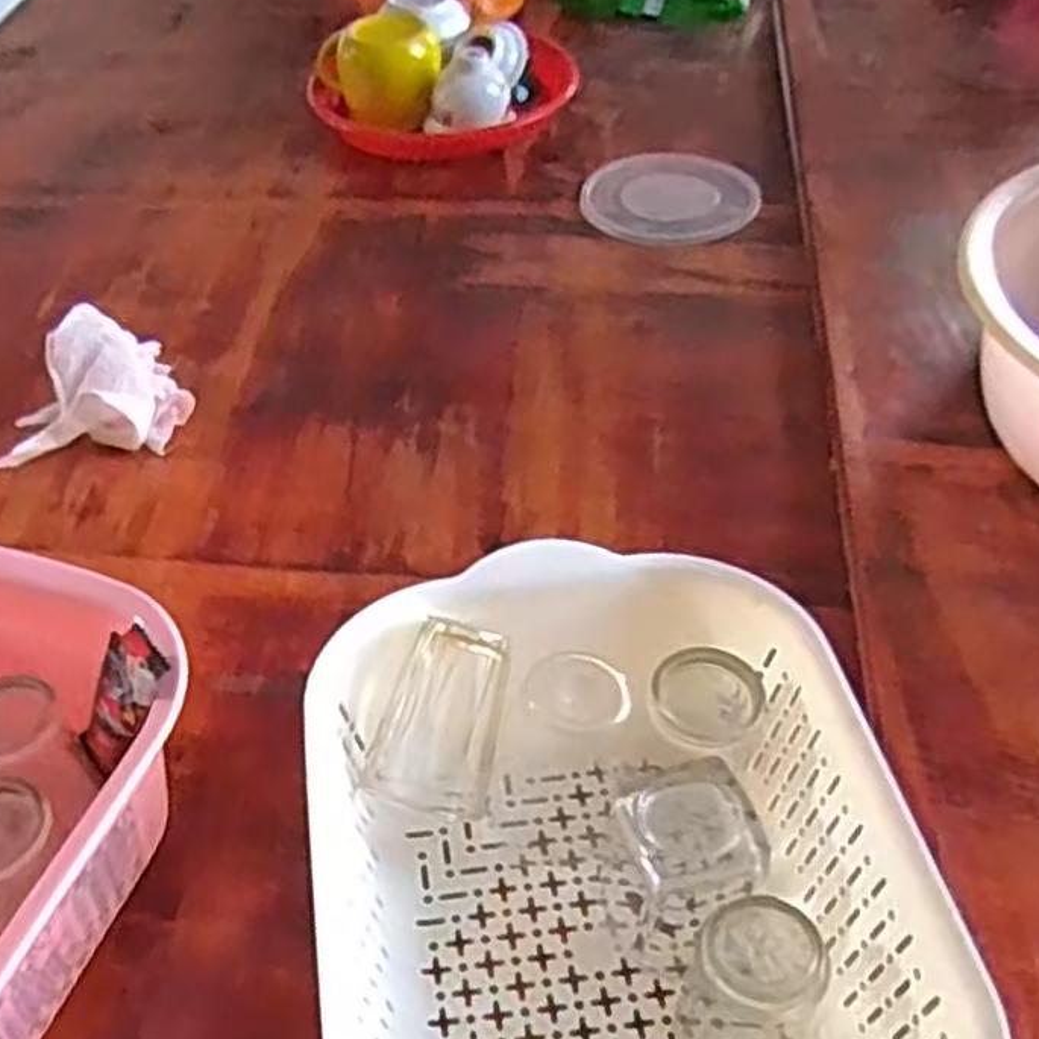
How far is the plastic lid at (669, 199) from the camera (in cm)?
90.1
